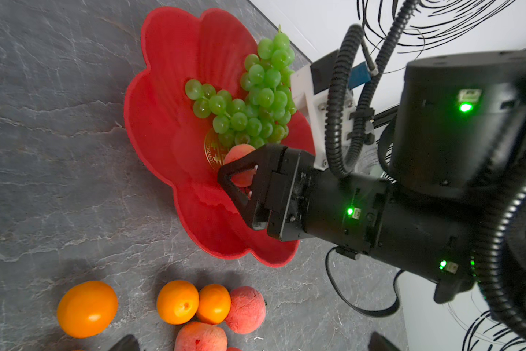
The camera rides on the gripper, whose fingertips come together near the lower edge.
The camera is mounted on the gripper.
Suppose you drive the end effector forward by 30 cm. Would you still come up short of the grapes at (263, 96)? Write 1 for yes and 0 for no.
0
